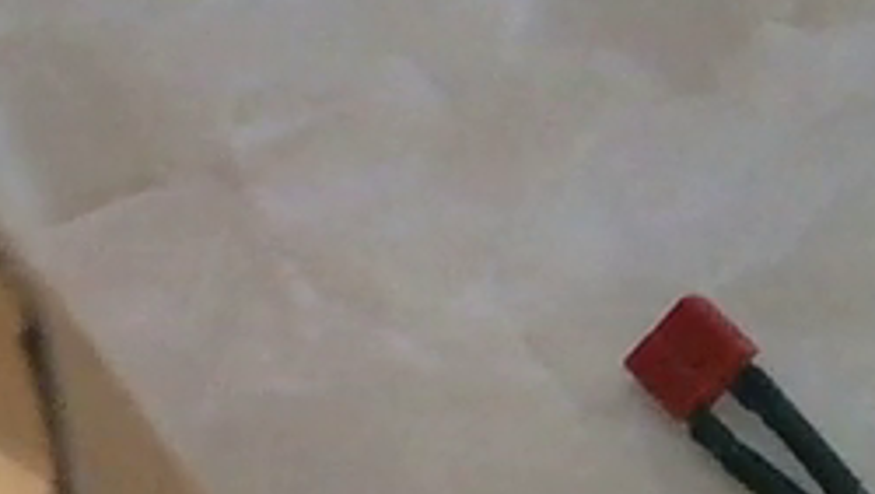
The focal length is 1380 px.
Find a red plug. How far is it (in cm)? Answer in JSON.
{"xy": [694, 355], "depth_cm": 17.6}
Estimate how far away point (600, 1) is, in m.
0.207
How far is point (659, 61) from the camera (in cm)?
20.1
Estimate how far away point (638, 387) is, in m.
0.185
